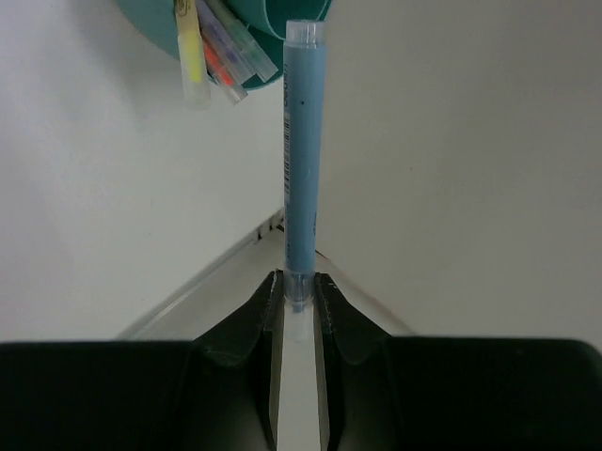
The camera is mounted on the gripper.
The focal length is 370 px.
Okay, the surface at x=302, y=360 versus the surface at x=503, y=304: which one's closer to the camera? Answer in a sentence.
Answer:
Weighing the surface at x=302, y=360 against the surface at x=503, y=304 for camera distance, the nearer is the surface at x=503, y=304.
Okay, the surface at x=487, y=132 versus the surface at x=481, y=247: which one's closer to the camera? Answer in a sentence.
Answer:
Weighing the surface at x=487, y=132 against the surface at x=481, y=247 for camera distance, the nearer is the surface at x=487, y=132.
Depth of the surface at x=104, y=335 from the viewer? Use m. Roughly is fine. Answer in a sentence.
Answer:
The estimated depth of the surface at x=104, y=335 from the camera is 0.46 metres.
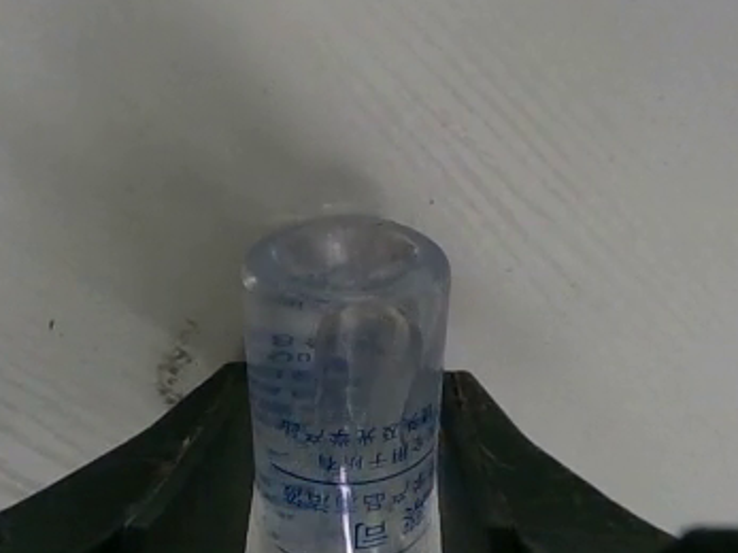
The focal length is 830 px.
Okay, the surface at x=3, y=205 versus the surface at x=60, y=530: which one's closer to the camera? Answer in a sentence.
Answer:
Weighing the surface at x=3, y=205 against the surface at x=60, y=530 for camera distance, the nearer is the surface at x=60, y=530.
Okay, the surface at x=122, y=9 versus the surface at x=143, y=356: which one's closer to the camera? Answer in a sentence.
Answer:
Weighing the surface at x=122, y=9 against the surface at x=143, y=356 for camera distance, the nearer is the surface at x=122, y=9.
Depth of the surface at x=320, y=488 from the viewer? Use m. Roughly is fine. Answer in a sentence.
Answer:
The estimated depth of the surface at x=320, y=488 from the camera is 0.13 metres.
